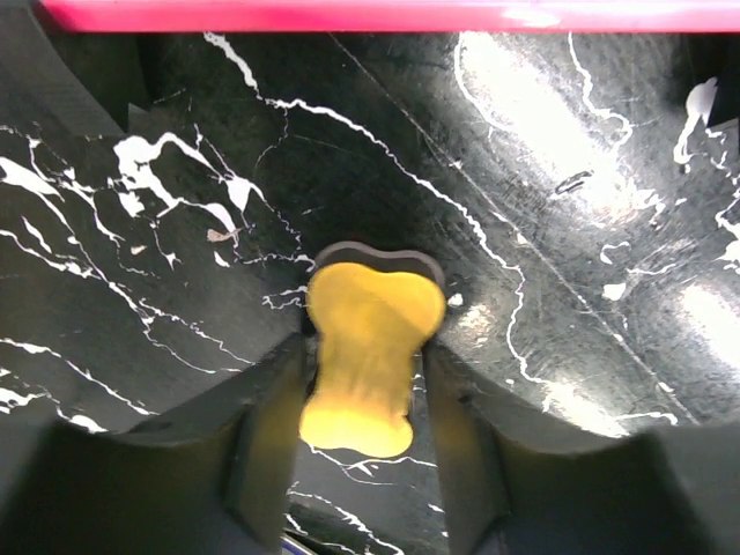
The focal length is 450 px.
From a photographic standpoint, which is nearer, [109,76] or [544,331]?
[109,76]

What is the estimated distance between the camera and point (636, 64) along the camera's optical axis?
109mm

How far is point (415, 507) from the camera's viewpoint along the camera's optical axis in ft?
0.651

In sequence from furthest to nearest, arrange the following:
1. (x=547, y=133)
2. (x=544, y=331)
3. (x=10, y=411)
1. (x=10, y=411)
2. (x=544, y=331)
3. (x=547, y=133)

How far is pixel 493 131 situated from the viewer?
4.67 inches

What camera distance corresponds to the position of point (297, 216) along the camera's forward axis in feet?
0.438

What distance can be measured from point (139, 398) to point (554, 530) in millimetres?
168

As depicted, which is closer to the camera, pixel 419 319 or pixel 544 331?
pixel 419 319

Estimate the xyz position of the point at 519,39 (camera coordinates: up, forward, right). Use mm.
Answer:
(58, 108, 36)

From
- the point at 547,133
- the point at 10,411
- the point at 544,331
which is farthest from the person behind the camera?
the point at 10,411

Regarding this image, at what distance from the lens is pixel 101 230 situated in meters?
0.140

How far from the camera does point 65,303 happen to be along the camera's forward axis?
0.154 meters

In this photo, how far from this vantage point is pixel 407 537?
8.26 inches

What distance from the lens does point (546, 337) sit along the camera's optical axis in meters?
0.150

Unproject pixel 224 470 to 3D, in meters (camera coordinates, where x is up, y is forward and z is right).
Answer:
(-0.029, 0.070, -0.023)

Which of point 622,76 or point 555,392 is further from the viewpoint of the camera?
point 555,392

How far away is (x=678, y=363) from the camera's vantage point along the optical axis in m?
0.152

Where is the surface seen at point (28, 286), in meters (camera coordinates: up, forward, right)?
(-0.001, 0.152, -0.117)

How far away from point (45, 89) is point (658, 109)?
0.140 meters

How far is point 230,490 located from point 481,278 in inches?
3.74

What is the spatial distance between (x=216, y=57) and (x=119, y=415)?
0.144 m

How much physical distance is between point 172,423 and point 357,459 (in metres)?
0.123

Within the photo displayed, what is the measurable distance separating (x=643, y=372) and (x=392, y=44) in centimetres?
13.4
